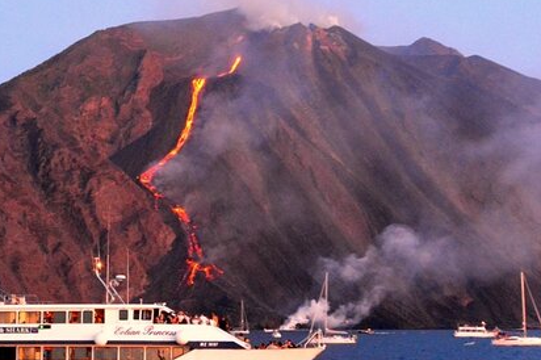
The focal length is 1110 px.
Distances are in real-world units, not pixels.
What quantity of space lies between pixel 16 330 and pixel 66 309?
3.28 m

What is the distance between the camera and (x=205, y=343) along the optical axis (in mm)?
63160

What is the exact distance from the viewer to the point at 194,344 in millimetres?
63166

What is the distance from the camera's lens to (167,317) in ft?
212

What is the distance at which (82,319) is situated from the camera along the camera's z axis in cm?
6472

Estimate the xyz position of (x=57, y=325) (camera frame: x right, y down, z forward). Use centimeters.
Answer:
(-1248, 849, 6454)

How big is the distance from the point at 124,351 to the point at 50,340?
4.47 metres

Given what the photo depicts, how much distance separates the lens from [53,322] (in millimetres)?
64961

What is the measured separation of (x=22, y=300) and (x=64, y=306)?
2761mm

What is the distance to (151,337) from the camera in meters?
63.3

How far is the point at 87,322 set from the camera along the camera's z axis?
212 ft

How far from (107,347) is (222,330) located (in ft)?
22.3

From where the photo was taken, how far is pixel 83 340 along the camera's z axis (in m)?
63.9

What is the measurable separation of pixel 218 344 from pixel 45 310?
415 inches

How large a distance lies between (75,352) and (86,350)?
2.35 ft

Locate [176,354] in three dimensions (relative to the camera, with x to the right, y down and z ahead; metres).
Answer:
(-5.38, 9.98, 63.49)

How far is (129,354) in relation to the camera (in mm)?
63695

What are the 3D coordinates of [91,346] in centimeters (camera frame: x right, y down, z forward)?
(-1036, 961, 6386)
